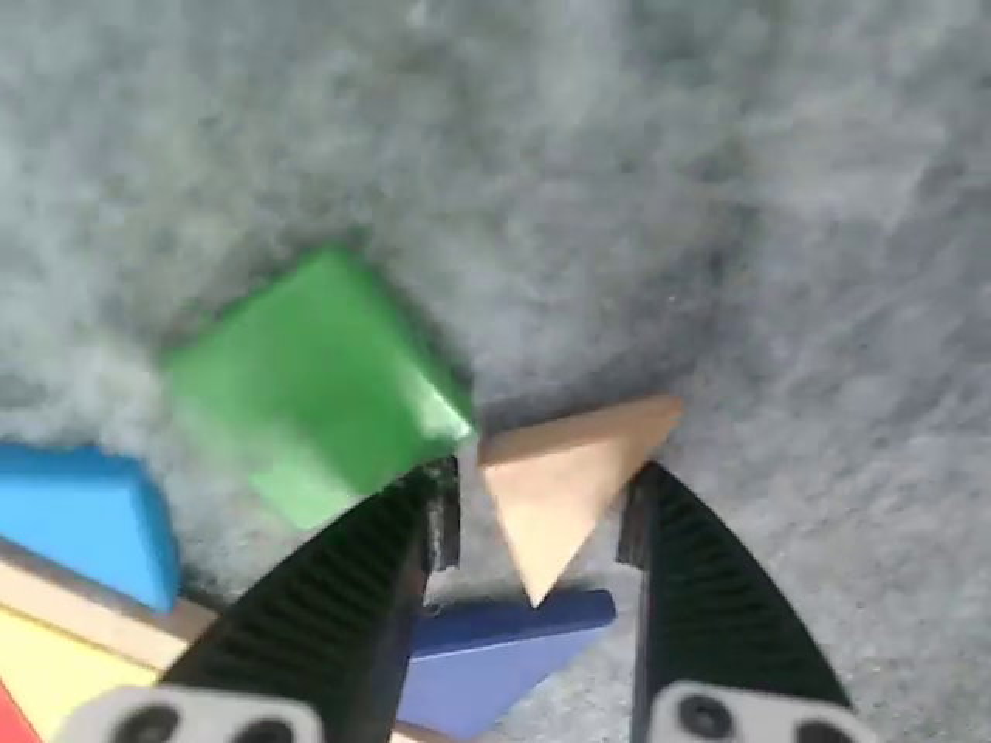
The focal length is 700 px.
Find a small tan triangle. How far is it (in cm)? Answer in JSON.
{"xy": [561, 479], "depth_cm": 11.3}
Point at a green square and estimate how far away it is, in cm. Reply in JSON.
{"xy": [318, 386], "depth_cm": 10.3}
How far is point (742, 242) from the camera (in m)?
0.102
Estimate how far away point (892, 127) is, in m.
0.093
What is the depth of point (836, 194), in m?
0.098
